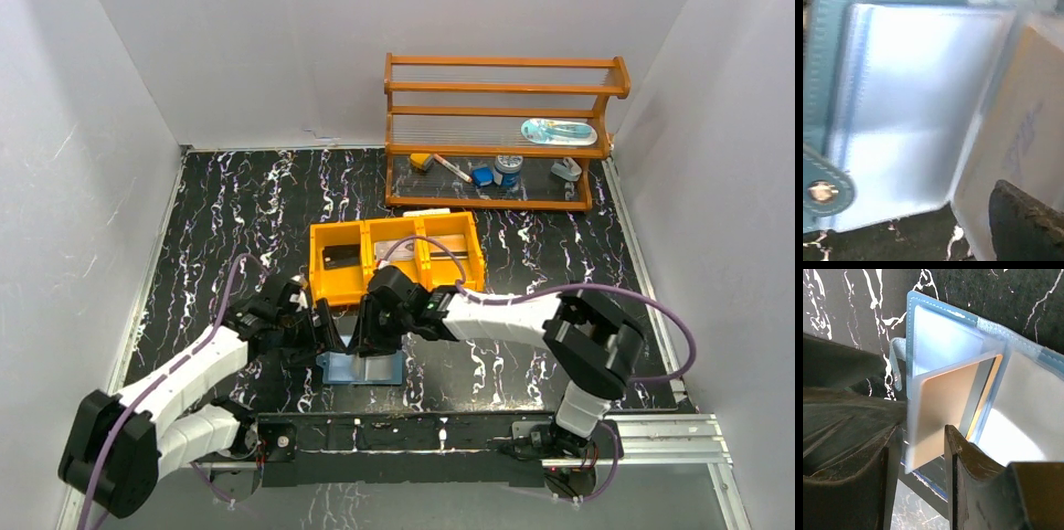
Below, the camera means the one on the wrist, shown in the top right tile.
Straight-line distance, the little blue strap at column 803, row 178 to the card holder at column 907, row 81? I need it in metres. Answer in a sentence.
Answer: From the little blue strap at column 803, row 178 to the card holder at column 907, row 81 it is 0.049 m.
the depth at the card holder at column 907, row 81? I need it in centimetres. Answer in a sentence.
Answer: The z-distance from the camera to the card holder at column 907, row 81 is 16.3 cm.
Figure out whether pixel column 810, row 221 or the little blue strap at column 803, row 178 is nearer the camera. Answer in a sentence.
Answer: Of the little blue strap at column 803, row 178 and pixel column 810, row 221, the shallower in depth is the little blue strap at column 803, row 178.
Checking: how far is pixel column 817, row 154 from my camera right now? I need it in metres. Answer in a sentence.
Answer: Relative to the camera, pixel column 817, row 154 sits at a depth of 0.155 m.
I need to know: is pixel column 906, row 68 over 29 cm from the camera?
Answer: no
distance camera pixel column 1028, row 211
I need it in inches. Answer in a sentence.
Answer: The estimated depth of pixel column 1028, row 211 from the camera is 4.5 in.
